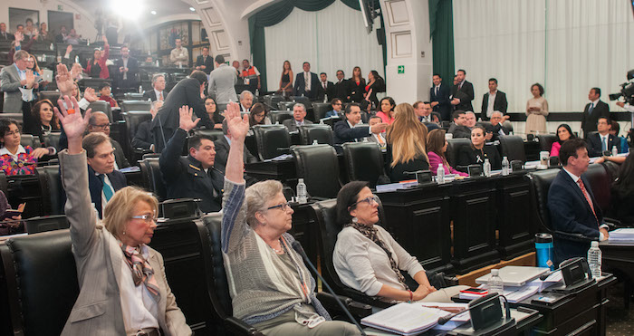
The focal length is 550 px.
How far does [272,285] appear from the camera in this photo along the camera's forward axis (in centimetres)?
213

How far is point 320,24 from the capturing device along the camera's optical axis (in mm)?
13336

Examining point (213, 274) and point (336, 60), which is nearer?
point (213, 274)

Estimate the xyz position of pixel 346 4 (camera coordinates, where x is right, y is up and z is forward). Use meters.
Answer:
(0.65, 3.60, 12.23)

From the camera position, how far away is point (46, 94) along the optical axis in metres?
6.47

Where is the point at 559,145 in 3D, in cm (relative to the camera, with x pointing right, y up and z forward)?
(280, 26, 640)

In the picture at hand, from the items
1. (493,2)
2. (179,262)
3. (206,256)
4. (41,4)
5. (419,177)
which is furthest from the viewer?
(41,4)

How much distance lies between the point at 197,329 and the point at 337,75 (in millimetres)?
9492

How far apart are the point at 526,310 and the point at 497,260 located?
2278 millimetres

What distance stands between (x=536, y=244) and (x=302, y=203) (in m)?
1.39

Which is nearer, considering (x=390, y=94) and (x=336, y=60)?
(x=390, y=94)

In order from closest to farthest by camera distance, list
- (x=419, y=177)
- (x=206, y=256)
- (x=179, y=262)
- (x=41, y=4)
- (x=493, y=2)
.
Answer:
(x=206, y=256)
(x=179, y=262)
(x=419, y=177)
(x=493, y=2)
(x=41, y=4)

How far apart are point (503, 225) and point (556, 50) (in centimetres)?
622

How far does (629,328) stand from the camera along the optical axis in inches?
130

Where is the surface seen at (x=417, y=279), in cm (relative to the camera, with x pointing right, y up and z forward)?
(50, -55, 274)

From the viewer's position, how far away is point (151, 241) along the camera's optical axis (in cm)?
265

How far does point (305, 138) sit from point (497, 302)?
397 centimetres

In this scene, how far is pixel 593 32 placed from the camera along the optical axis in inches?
355

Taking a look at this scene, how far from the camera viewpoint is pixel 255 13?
564 inches

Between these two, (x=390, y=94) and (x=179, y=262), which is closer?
(x=179, y=262)

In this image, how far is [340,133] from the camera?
595 cm

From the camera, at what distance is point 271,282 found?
213 cm

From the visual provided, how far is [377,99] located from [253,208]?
8.74 meters
